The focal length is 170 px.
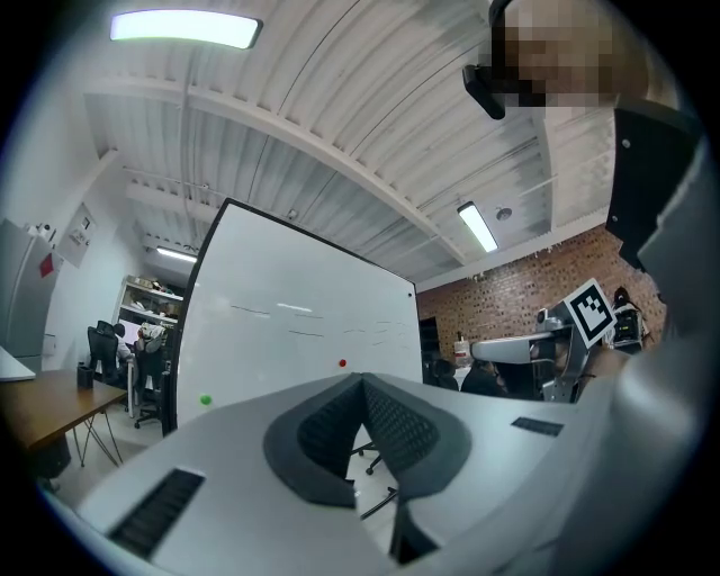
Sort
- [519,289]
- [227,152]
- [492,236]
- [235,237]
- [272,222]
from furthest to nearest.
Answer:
1. [519,289]
2. [492,236]
3. [227,152]
4. [272,222]
5. [235,237]

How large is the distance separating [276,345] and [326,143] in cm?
185.5

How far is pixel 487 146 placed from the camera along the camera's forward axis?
1.311 m

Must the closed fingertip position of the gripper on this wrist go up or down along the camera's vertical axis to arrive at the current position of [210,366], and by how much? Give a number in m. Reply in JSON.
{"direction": "down", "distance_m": 0.190}

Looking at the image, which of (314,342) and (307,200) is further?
(307,200)

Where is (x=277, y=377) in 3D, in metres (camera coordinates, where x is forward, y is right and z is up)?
(0.510, -0.288, -0.320)

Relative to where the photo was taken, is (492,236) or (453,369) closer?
(453,369)

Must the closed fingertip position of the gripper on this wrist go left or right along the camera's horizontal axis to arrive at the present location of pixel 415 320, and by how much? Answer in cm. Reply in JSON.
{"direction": "right", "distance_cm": 41.4}

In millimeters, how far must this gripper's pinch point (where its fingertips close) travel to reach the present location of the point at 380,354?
859

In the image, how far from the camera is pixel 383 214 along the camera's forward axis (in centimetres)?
245.5

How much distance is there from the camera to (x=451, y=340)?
3300 millimetres

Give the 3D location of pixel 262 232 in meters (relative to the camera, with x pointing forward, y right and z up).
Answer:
(0.620, -0.399, 0.215)

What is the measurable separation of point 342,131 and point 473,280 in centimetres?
351.2

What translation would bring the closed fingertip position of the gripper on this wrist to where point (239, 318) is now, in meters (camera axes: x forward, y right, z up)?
(0.373, -0.407, -0.059)

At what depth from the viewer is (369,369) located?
803 mm

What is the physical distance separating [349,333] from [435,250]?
3.105 metres

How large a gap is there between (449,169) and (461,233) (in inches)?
55.60

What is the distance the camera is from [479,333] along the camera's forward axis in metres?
2.925

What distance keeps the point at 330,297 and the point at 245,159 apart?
2.021 meters

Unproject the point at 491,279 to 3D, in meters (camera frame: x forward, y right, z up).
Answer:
(2.982, 2.665, 0.110)

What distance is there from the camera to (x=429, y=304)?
12.733 feet

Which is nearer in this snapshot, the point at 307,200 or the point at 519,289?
the point at 307,200

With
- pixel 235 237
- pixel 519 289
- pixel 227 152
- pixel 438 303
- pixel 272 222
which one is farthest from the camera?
pixel 438 303

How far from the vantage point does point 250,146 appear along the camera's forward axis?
4.374 ft

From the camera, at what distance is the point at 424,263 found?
12.438 feet

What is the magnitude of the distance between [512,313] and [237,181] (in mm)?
4898

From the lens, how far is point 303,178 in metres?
1.814
